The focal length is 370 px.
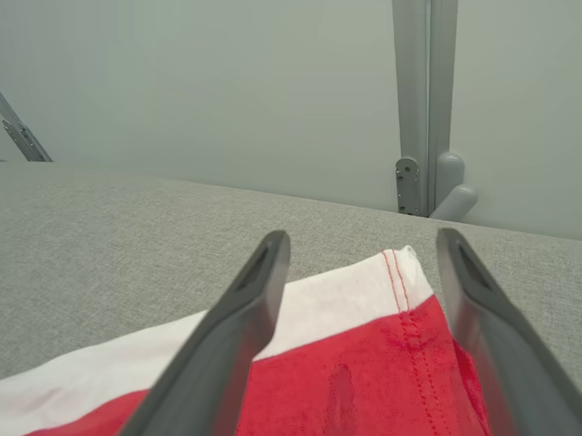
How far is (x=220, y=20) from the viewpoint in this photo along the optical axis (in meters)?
0.53

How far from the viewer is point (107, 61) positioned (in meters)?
0.69

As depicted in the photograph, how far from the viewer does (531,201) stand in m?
0.49

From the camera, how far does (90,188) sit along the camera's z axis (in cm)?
40.4

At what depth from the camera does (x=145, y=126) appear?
0.76 m

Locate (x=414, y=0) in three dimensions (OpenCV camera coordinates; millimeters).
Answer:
(138, -247, 400)

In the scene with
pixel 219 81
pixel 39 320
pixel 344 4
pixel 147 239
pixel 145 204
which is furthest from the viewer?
pixel 219 81

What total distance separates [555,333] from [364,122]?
399 mm

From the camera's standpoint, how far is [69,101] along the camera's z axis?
0.81 m

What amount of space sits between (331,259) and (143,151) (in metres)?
0.67

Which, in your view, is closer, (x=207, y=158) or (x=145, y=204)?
(x=145, y=204)

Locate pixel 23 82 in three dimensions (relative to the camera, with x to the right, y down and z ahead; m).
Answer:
(-0.558, -0.286, 0.849)

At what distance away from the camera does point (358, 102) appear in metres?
0.51

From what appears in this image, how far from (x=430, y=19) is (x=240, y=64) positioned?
0.28 m

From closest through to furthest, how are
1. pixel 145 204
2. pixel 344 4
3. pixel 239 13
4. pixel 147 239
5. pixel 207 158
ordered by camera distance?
1. pixel 147 239
2. pixel 145 204
3. pixel 344 4
4. pixel 239 13
5. pixel 207 158

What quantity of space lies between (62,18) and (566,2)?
751 millimetres

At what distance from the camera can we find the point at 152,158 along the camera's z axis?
0.81m

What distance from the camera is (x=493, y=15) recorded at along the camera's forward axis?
0.37 metres

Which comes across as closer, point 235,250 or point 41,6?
point 235,250

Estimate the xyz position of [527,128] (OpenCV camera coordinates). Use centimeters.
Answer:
(29.4, -11.2, 42.6)

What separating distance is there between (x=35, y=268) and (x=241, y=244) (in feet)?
0.52

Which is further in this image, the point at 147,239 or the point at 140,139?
the point at 140,139

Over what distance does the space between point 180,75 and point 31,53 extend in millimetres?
361
